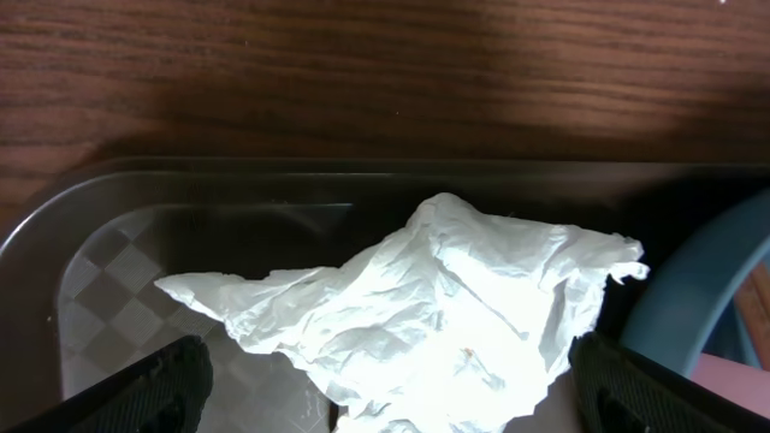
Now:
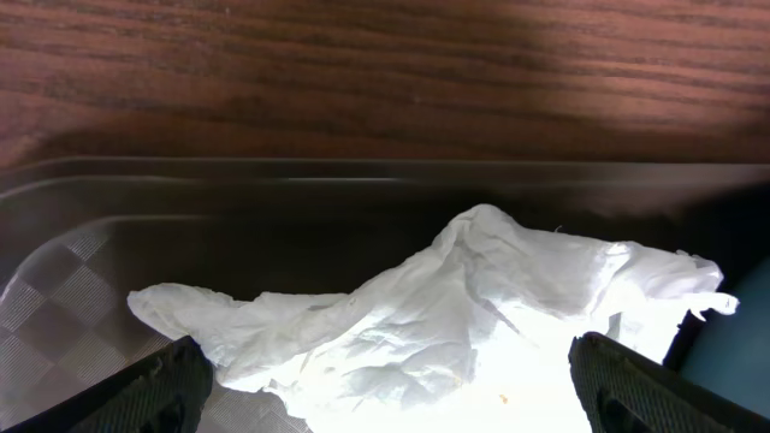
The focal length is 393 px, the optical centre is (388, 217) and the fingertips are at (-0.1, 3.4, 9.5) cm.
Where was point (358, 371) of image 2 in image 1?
[348, 331]
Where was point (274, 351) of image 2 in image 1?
[283, 319]
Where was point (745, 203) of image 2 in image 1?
[667, 194]
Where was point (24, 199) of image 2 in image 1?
[86, 191]
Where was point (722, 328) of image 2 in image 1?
[646, 294]
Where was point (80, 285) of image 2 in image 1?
[127, 260]
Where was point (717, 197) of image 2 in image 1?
[645, 189]
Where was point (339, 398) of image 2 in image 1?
[334, 353]
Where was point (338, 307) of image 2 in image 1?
[331, 279]
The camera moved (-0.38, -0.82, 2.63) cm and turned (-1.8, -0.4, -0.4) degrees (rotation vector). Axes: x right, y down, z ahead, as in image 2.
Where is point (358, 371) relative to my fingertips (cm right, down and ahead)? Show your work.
Same point in image 1: (348, 331)
Lens distortion: small
Corrected for the turn = (348, 331) rotated by (1.8, 0.4, 0.4) degrees = (350, 317)
Parallax in y = 317 - 371 = -54 px
Pixels from centre = 317 - 217 = 100 px
Depth = (focal length * move down - pixels from centre * move ahead) / parallax = (393 * (-0.82) - 100 * 2.63) / (-54) = (-322.26 - 263) / (-54) = -585.26 / (-54) = 10.8 cm
Right of the camera = (x - centre x) * depth / focal length = (358 - 388) * 10.8 / 393 = -0.8 cm
Down from the camera = (y - centre y) * depth / focal length = (371 - 217) * 10.8 / 393 = 4.2 cm
Offset = (right, down, depth) - fingertips = (-0.8, 4.2, 10.8) - (-0.1, 3.4, 9.5) = (-0.7, 0.8, 1.3) cm
If I closed now, would that point be between the fingertips? maybe
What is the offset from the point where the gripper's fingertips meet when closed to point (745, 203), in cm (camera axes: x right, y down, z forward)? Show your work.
Same point in image 1: (667, 194)
Lens distortion: small
Corrected for the turn = (667, 194) rotated by (1.8, 0.4, 0.4) degrees = (672, 183)
Parallax in x = 672 - 745 = -73 px
Pixels from centre = 672 - 388 = 284 px
Depth = (focal length * move right - pixels from centre * move ahead) / parallax = (393 * (-0.38) - 284 * 2.63) / (-73) = (-149.34 - 746.92) / (-73) = -896.26 / (-73) = 12.3 cm
Right of the camera: about 11.4 cm
Down from the camera: about -0.4 cm
Offset = (right, down, depth) - fingertips = (11.4, -0.4, 12.3) - (-0.1, 3.4, 9.5) = (11.5, -3.8, 2.8) cm
If I closed now, would that point be between the fingertips? no
